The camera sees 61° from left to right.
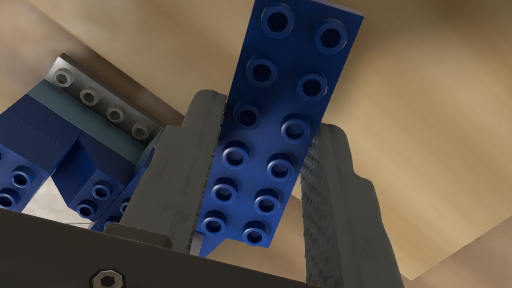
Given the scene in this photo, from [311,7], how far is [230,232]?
0.296 feet

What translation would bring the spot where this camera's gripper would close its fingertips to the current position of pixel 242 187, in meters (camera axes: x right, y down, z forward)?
(-0.008, 0.020, 0.006)

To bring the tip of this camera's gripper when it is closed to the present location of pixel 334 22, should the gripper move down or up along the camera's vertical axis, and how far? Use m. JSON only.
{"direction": "up", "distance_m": 0.030}

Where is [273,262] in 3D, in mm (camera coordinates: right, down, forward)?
(12, 81, 299)

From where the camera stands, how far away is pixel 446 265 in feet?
0.959

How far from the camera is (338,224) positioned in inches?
4.08

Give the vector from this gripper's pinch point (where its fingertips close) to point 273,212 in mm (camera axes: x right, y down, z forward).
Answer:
(3, 29, 6)

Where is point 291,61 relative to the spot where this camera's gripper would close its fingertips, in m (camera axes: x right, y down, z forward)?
(0.008, -0.021, -0.019)

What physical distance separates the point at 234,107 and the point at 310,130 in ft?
0.087

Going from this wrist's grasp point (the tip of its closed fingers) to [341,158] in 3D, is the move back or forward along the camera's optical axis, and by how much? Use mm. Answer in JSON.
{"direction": "back", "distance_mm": 22}

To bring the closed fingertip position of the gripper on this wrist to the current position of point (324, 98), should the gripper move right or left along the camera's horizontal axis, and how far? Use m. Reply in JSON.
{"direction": "right", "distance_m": 0.019}

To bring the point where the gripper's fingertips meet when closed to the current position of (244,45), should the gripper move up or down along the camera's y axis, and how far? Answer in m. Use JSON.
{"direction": "up", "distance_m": 0.026}

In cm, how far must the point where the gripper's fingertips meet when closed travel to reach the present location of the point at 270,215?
3.4

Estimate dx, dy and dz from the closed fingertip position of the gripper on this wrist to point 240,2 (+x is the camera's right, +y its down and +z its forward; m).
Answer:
(-0.010, -0.061, 0.047)

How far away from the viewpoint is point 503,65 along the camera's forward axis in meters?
0.209

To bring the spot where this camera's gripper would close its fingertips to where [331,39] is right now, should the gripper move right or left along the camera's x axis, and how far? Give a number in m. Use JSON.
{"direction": "right", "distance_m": 0.019}

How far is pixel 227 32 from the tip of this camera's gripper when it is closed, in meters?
0.075

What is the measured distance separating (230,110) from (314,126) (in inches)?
1.11

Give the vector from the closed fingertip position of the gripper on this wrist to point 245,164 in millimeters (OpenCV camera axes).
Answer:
(-7, 11, -4)

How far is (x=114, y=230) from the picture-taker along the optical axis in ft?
0.254
